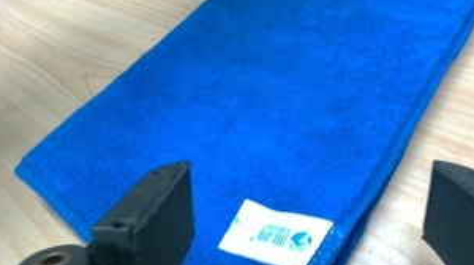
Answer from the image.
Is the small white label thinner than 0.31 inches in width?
no
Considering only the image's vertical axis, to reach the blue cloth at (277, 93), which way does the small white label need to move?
up
